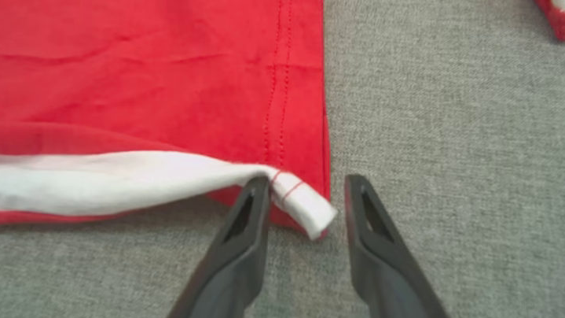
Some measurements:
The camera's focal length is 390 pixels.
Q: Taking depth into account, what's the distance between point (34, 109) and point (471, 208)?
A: 5.8 inches
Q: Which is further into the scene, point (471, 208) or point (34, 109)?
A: Point (34, 109)
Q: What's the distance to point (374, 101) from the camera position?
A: 5.1 inches
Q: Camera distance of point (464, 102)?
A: 4.9 inches
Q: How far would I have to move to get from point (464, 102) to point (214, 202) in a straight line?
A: 3.4 inches
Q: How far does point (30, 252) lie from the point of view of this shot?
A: 4.7 inches
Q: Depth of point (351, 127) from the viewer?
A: 4.9 inches
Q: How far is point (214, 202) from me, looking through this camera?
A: 4.7 inches
